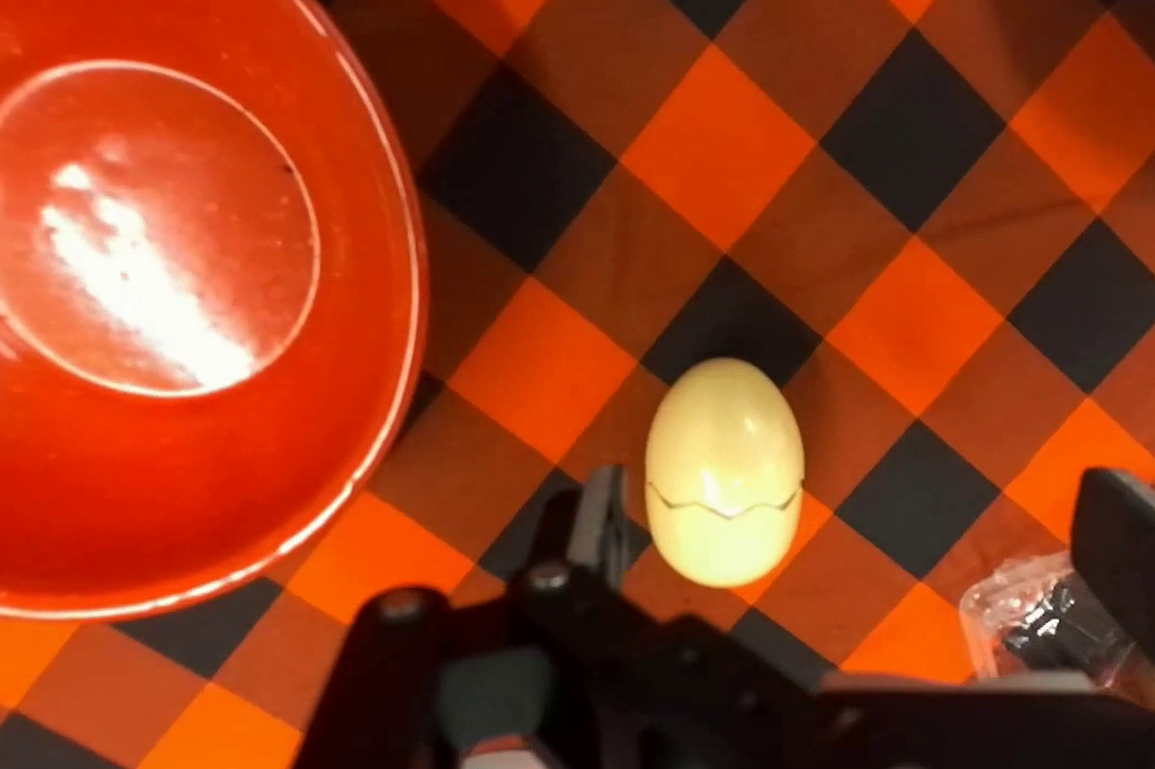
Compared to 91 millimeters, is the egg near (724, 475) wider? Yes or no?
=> no
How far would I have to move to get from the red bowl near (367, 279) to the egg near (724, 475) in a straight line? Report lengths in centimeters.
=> ~10.0 centimeters
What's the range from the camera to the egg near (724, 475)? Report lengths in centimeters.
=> ~20.1 centimeters
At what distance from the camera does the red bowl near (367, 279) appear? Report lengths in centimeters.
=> ~20.1 centimeters
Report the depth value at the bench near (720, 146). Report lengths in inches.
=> ~8.9 inches
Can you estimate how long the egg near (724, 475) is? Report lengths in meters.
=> ~0.060 meters
